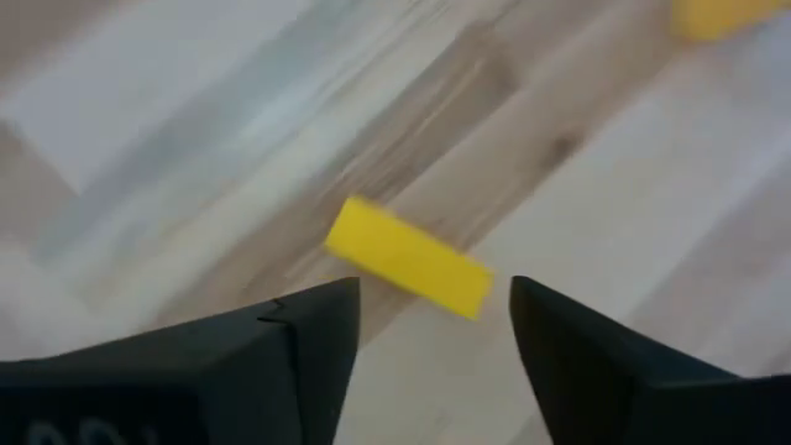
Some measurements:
Find: distance between gripper tips and the yellow bar at (408, 258).
6.4 cm
